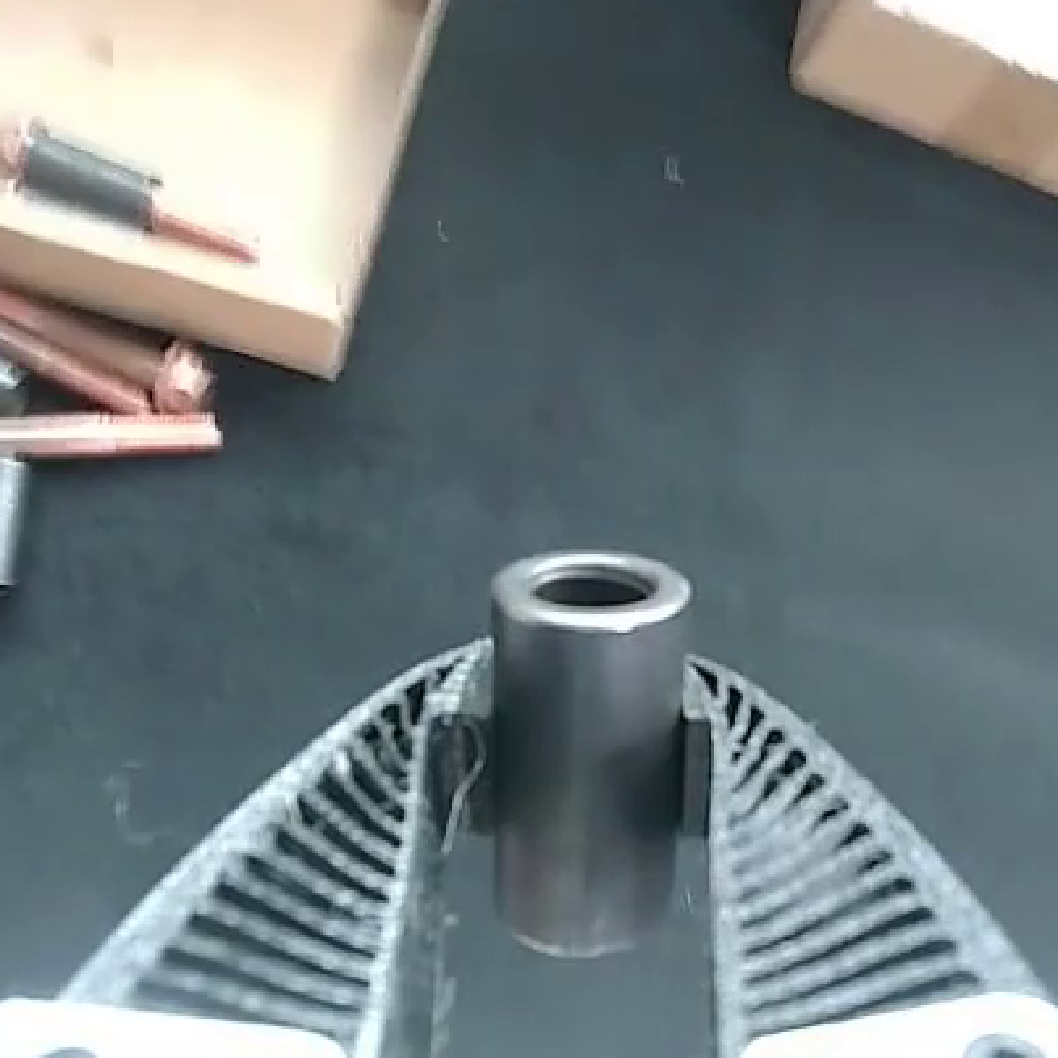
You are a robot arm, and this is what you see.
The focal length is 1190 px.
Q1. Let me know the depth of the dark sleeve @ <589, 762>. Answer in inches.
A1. 4.6 in

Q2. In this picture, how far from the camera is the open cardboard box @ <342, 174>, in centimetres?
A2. 38.3 cm

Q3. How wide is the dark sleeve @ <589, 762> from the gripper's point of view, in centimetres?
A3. 2.0 cm

